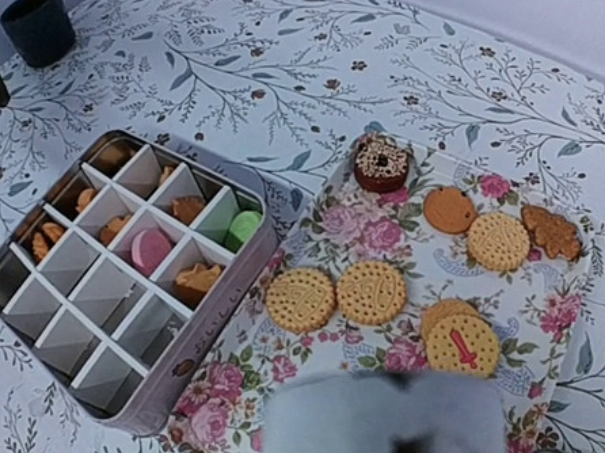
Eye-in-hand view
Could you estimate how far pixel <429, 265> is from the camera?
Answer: 0.325 metres
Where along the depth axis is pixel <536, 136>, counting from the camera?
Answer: 0.384 metres
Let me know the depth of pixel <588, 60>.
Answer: 0.443 metres
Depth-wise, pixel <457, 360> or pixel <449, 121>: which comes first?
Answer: Pixel <457, 360>
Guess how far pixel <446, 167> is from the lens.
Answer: 0.364 metres
